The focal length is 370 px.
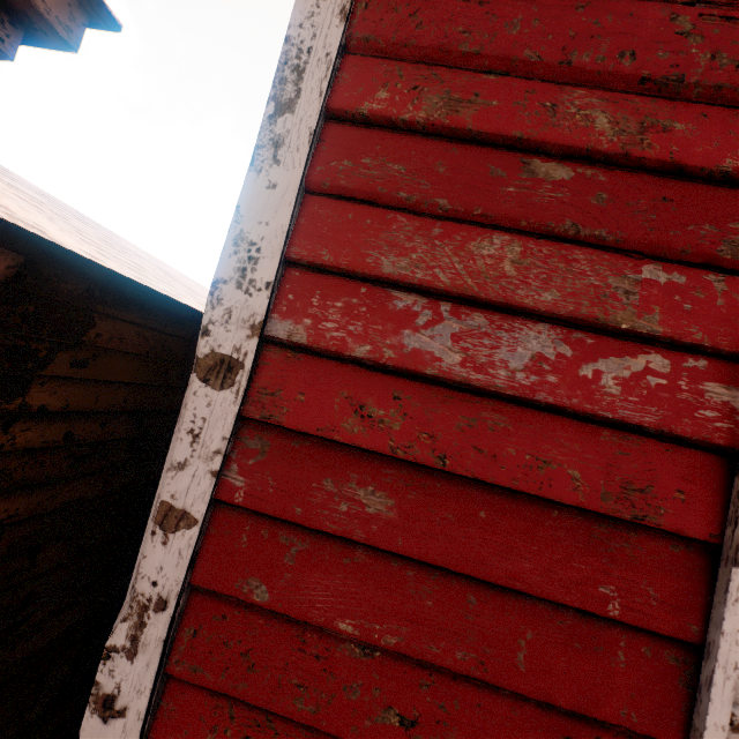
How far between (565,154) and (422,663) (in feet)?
4.21

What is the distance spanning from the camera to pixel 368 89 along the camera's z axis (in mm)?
1005

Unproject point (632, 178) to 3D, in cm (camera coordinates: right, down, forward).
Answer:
(66, -48, 92)

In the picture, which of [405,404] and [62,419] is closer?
[405,404]

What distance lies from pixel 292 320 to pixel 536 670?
0.99m

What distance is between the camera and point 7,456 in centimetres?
198

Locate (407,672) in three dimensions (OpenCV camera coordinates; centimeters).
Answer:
(9, 70, 86)

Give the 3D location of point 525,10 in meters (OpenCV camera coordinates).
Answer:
(0.41, -0.95, 0.98)

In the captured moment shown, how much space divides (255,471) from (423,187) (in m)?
0.84

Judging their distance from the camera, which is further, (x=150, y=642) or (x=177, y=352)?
(x=177, y=352)

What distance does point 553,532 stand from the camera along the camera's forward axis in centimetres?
85

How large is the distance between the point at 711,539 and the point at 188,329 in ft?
11.1

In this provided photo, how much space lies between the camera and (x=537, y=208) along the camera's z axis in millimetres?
924

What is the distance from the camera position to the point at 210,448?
92 cm

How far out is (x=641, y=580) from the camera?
2.70 ft

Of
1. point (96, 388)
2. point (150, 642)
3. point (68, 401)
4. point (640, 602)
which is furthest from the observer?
point (96, 388)

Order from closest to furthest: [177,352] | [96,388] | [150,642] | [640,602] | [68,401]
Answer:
1. [640,602]
2. [150,642]
3. [68,401]
4. [96,388]
5. [177,352]

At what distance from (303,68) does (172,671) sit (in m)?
1.58

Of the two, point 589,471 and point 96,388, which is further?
point 96,388

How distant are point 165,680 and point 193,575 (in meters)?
0.27

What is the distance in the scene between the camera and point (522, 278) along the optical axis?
0.91 metres

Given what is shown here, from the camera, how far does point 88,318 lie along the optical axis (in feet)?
7.39

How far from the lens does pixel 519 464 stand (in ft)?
2.85
